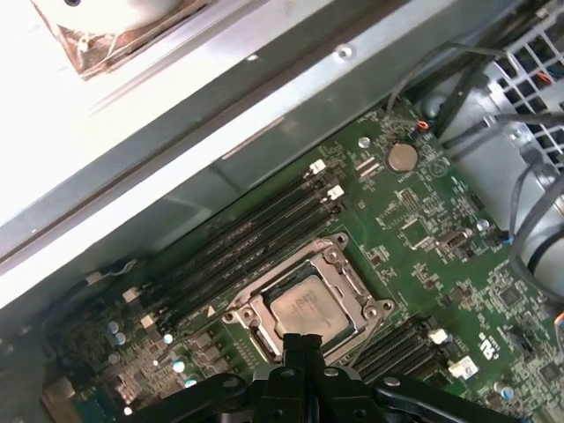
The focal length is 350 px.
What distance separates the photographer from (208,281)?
241mm

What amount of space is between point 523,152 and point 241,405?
267 mm

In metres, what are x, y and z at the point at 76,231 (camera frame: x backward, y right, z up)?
(-0.094, -0.055, -0.004)

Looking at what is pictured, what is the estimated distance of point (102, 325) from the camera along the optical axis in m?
0.241

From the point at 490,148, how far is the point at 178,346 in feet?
0.880

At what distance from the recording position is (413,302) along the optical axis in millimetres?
241

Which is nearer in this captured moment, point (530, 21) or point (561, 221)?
point (530, 21)

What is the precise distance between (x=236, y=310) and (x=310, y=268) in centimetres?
5.8

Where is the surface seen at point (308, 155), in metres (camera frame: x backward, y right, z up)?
(-0.244, 0.020, 0.042)

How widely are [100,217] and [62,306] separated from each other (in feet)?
0.431

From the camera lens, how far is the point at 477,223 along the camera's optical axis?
24.3cm

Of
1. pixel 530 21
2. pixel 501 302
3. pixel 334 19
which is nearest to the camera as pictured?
pixel 334 19

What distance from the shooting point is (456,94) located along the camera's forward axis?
25.4 centimetres

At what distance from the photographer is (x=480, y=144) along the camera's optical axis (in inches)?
10.23

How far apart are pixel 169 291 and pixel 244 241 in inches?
2.44

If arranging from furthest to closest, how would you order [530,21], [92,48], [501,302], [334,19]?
1. [92,48]
2. [501,302]
3. [530,21]
4. [334,19]

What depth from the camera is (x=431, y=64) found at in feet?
0.788

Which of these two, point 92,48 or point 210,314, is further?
point 92,48

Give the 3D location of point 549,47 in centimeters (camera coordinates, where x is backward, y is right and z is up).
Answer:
(-20.3, 15.8, 9.9)

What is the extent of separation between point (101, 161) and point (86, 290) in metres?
0.143

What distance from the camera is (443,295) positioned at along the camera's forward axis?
241 mm

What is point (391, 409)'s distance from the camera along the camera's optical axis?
0.338ft

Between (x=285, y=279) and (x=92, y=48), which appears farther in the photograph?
(x=92, y=48)
